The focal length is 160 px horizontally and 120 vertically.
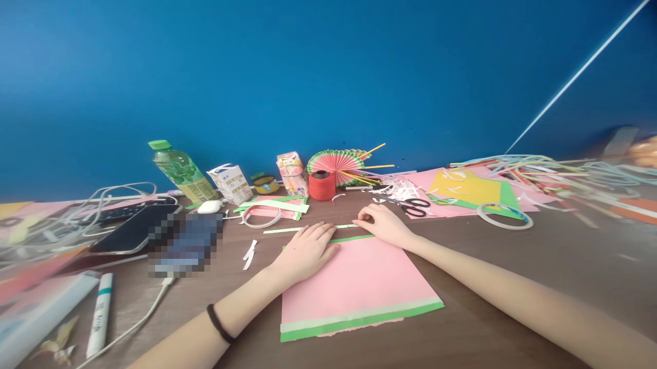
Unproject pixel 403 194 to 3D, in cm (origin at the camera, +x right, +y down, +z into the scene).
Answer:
(21.2, 2.8, 42.9)

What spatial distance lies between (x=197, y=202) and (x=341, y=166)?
382mm

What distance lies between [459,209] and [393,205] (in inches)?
5.71

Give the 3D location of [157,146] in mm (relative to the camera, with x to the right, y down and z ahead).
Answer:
(-324, -104, 322)

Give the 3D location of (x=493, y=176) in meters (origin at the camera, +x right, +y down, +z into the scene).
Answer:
(0.496, -0.038, 0.477)

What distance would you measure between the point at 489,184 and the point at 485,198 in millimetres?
84

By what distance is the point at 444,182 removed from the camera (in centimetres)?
47.1

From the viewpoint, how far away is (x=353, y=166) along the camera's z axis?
0.412 metres

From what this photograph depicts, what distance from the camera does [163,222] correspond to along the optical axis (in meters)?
0.340

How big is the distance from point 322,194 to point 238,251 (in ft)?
0.757

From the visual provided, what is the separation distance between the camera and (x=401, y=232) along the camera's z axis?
0.291 metres

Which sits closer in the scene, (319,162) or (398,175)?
(319,162)

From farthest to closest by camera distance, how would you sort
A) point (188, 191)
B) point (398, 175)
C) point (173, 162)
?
1. point (398, 175)
2. point (188, 191)
3. point (173, 162)

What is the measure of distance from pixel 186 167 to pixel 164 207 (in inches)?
4.74

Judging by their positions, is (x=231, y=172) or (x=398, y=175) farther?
(x=398, y=175)

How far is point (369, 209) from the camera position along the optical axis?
1.114ft

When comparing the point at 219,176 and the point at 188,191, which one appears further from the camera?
the point at 188,191

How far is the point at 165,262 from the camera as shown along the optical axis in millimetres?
284

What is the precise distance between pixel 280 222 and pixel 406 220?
28.1 cm

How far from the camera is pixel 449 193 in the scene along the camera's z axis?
0.426 meters

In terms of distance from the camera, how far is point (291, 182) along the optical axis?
1.446 ft

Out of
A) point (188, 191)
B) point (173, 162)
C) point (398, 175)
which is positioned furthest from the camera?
point (398, 175)

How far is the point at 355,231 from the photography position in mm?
336
